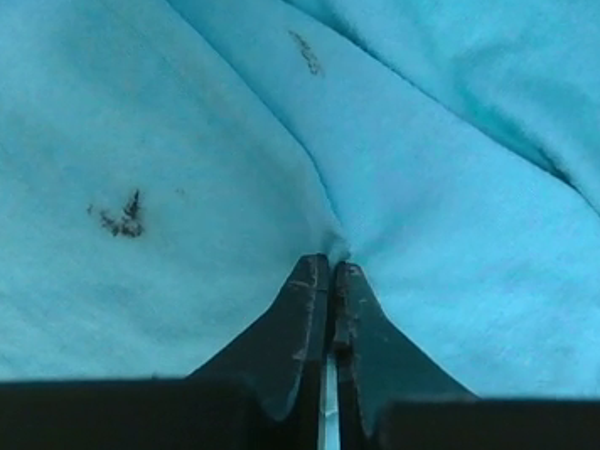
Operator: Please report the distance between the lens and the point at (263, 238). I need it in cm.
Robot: 14.6
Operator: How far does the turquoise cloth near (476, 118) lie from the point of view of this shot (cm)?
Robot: 14.3
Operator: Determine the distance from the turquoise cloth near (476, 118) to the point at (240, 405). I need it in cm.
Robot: 11.9
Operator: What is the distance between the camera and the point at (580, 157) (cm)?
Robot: 14.3
